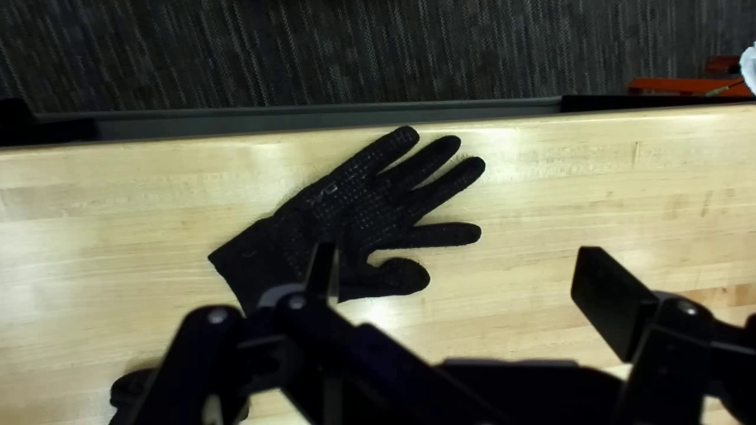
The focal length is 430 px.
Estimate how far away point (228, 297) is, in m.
0.372
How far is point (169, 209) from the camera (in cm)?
34.5
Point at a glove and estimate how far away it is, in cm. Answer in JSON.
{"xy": [358, 210], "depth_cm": 34.4}
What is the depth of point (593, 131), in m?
0.375
